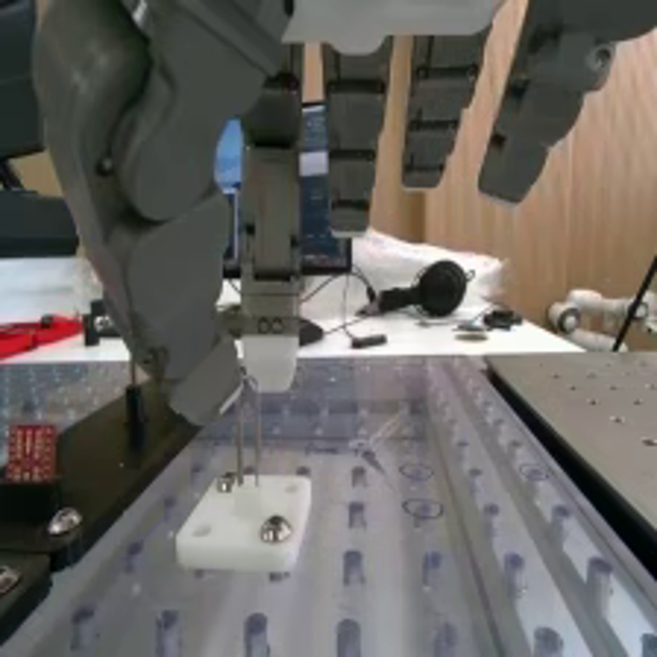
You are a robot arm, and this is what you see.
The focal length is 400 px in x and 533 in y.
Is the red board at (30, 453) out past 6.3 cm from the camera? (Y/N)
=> Y.
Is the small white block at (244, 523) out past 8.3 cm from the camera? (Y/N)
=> Y.
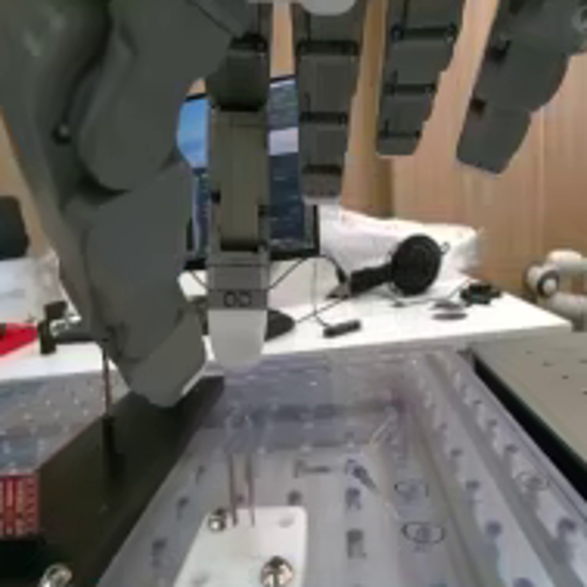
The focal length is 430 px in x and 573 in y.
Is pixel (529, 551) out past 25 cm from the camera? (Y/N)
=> N.
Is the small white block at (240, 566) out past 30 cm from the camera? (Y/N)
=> N.
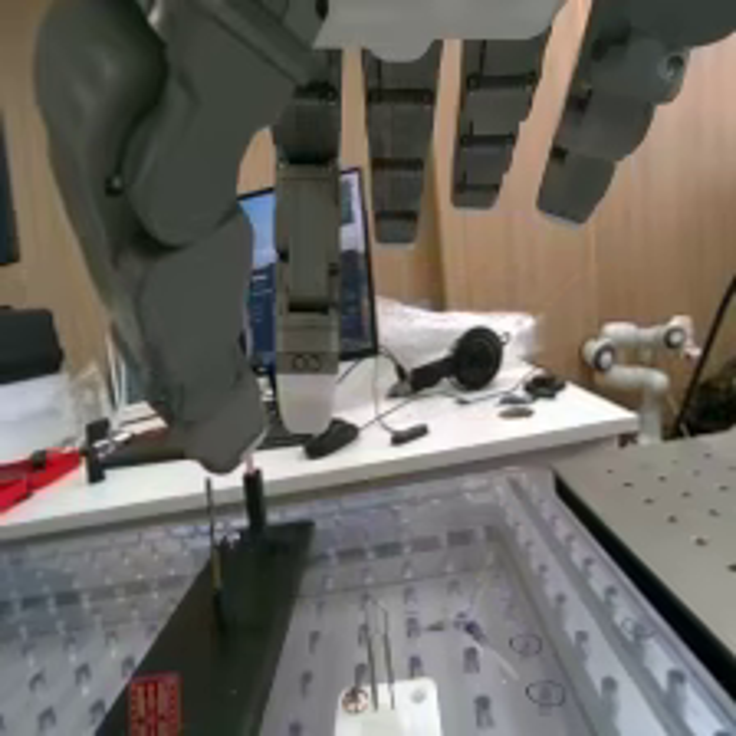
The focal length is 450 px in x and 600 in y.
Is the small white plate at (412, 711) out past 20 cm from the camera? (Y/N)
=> N.
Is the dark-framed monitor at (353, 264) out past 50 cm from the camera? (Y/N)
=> Y.
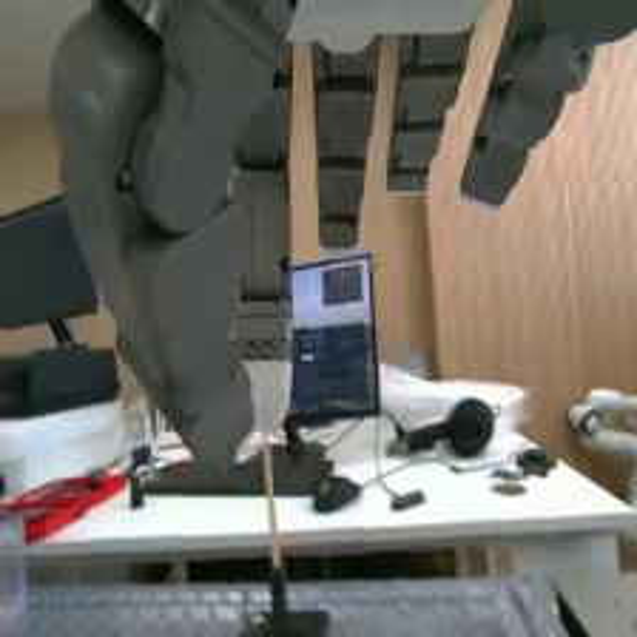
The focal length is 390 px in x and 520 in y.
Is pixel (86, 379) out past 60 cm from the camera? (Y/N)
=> Y.
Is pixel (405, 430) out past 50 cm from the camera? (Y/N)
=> Y.
